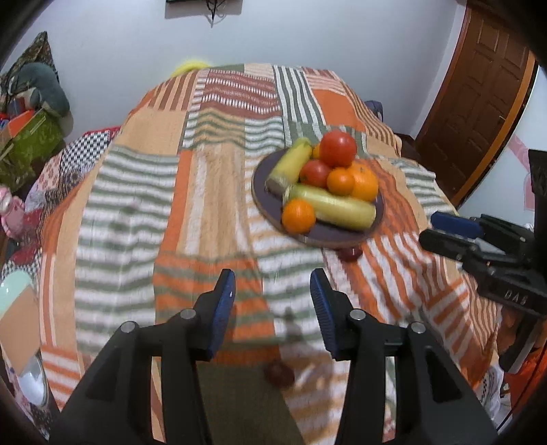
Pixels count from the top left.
Dragging the striped cloth seen at (137, 212) to the right in the image: toward the centre or away from the centre?
toward the centre
Nudging the striped cloth seen at (137, 212) so it sits further from the image's vertical centre line means moving it which way, left or right?
left
